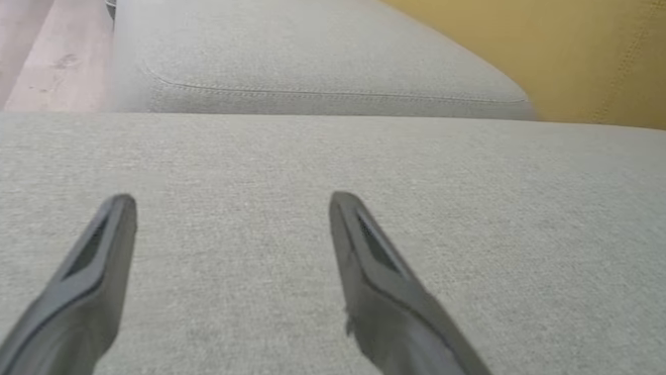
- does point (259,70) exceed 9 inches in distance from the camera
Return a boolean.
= true
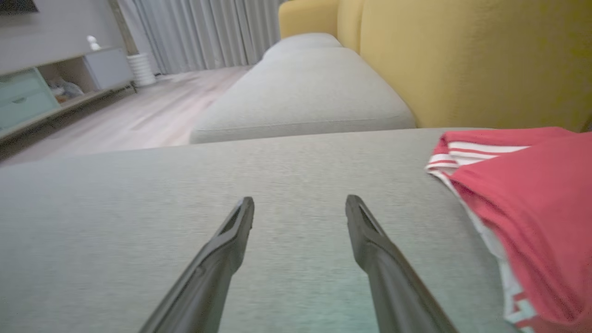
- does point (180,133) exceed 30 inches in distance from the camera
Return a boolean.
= true
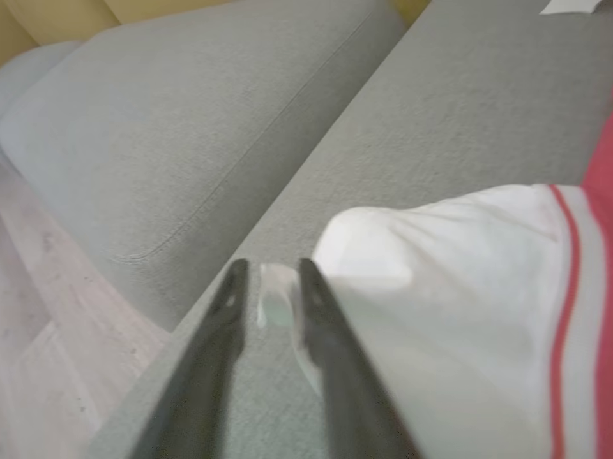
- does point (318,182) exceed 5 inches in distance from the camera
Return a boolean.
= true
